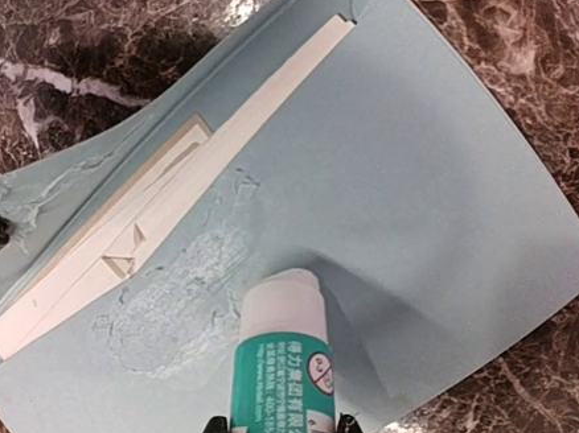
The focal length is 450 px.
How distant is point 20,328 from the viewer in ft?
0.50

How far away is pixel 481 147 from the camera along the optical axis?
106mm

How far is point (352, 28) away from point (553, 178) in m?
0.07

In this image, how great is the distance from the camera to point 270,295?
10.7cm

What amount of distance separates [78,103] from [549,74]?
0.14m

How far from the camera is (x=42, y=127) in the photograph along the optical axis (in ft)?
0.45

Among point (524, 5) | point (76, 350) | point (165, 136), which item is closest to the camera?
point (524, 5)

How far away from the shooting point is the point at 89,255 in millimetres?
137

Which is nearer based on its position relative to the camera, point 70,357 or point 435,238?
point 435,238

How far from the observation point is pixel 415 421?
120mm

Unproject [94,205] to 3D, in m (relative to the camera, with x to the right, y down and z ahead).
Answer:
(-0.061, -0.003, 0.133)

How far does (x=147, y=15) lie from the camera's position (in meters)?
0.12

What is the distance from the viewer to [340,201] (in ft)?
0.38

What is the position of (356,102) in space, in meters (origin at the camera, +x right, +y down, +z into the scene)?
(0.017, -0.029, 0.112)

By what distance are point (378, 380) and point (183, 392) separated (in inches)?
2.44

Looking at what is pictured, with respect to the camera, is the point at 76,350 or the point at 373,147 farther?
the point at 76,350

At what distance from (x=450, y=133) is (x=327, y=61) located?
3.6cm

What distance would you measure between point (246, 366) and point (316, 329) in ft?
0.06

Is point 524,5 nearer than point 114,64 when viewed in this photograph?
Yes

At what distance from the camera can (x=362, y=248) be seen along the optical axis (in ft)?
0.38

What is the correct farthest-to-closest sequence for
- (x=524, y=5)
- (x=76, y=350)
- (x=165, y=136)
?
(x=76, y=350)
(x=165, y=136)
(x=524, y=5)

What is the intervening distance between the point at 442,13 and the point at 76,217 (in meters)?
0.12

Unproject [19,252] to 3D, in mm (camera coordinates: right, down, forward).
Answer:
(-96, 13, 141)
